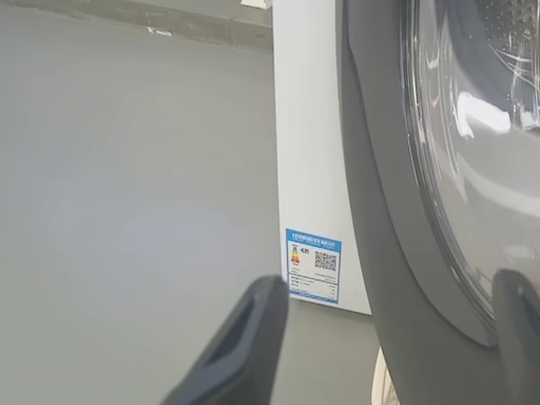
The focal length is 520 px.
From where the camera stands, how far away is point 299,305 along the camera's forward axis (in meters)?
0.67

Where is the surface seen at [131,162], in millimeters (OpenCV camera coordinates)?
(-213, -63, 910)

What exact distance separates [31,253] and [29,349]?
0.16 meters

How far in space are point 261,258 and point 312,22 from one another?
1.224ft

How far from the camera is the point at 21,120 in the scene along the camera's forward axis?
100.8cm

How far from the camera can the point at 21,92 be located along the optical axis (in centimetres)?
108.8

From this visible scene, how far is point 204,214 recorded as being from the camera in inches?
31.77

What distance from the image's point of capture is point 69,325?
66.2 cm

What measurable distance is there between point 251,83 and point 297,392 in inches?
28.41

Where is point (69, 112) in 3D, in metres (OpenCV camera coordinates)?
(-0.345, -0.160, 1.034)

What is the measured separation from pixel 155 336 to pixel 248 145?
16.13 inches

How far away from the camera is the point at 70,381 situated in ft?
1.98

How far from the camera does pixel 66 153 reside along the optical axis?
3.048 feet

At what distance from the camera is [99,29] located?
1.34m

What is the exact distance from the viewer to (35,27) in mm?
1329

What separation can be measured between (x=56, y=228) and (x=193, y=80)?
0.47 meters

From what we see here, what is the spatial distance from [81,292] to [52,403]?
0.15 m

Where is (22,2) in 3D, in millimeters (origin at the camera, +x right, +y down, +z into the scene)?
(-573, -476, 1400)
